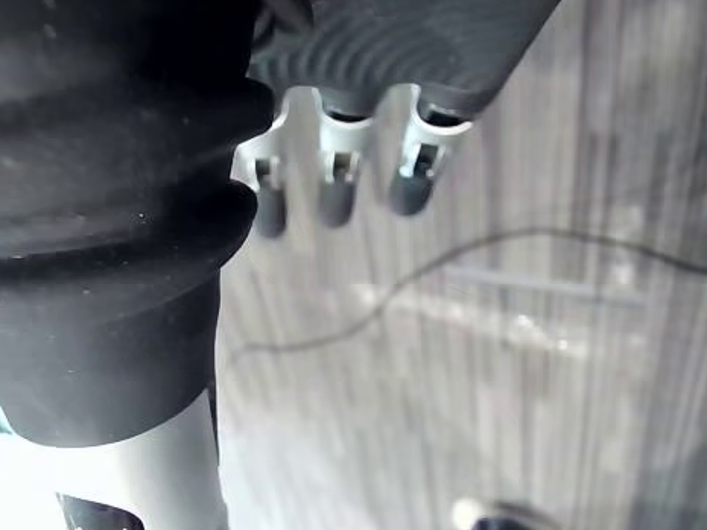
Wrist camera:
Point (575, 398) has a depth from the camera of 77.3cm.
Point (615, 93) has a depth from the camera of 56.9cm.
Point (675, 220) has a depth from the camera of 58.7cm.
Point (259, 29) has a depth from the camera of 6.4cm.
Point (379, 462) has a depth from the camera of 120.4cm.
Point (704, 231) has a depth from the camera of 57.5cm.
